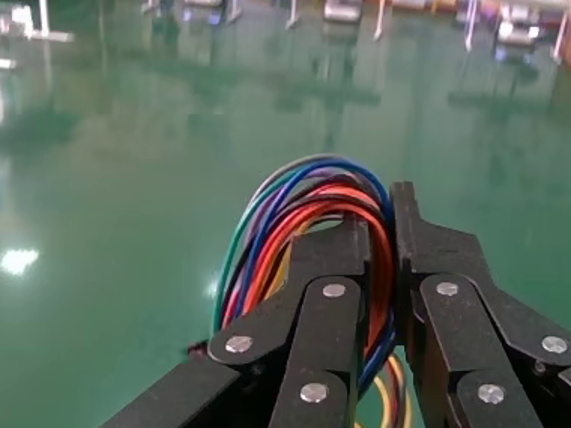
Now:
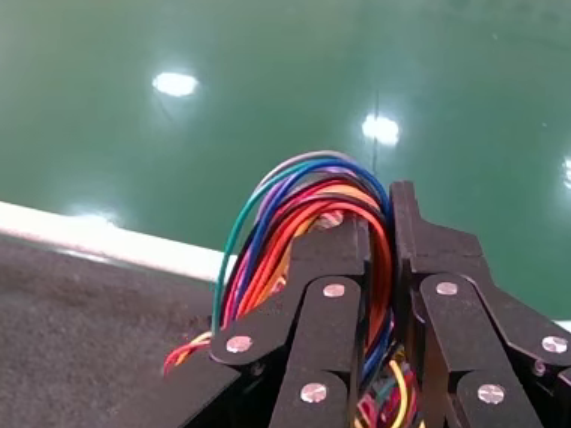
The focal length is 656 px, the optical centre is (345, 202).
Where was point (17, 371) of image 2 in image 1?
out of view
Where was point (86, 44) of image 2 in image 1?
[139, 262]
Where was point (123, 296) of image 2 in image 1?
out of view
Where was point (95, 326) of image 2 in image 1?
out of view
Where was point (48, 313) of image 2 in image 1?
out of view
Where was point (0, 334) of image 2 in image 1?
out of view
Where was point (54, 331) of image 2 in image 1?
out of view
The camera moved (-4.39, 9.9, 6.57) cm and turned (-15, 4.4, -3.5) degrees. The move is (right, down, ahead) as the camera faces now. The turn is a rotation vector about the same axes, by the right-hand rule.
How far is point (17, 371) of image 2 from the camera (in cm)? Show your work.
In image 1: out of view, so can't triangulate
Depth ~ 53.7 cm
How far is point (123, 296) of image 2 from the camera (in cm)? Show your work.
In image 1: out of view, so can't triangulate
Depth ~ 60.1 cm
